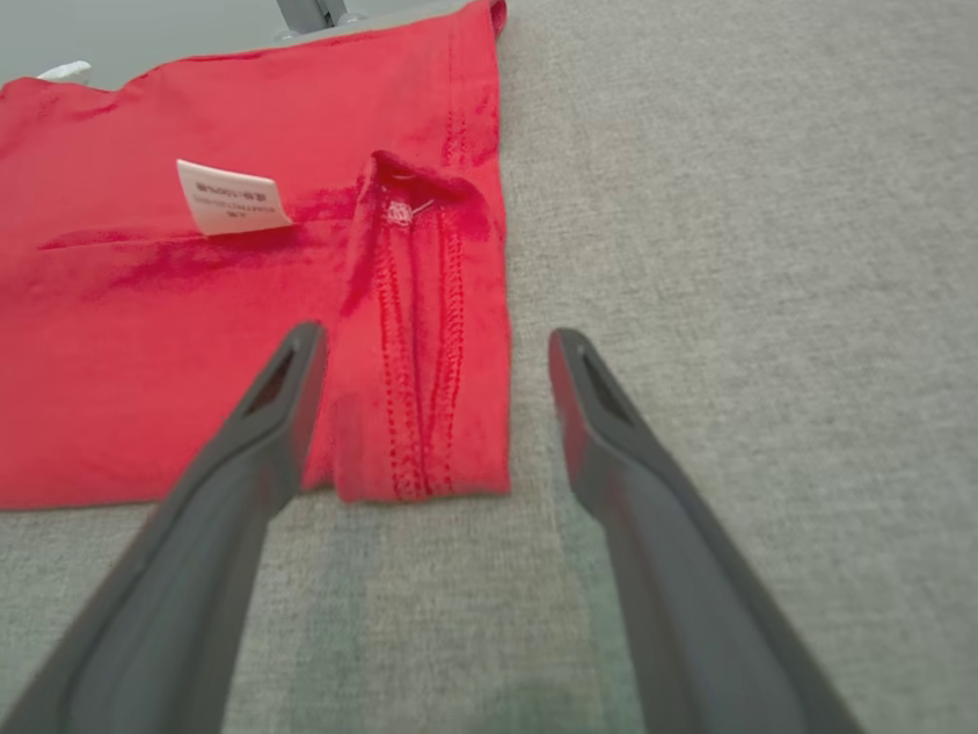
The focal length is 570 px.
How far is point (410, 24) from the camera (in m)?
0.259
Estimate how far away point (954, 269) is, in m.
0.131
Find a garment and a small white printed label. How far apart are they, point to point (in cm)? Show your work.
Garment: pixel (21, 361), depth ≈ 17.1 cm
Small white printed label: pixel (232, 198), depth ≈ 16.6 cm
Gap in the image plane ≈ 8.4 cm
Depth gap = 17.1 - 16.6 = 0.5 cm
Straight-line distance = √(gap in the image plane² + depth gap²) = √(8.4² + 0.5²) = 8.4 cm
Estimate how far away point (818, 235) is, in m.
0.143
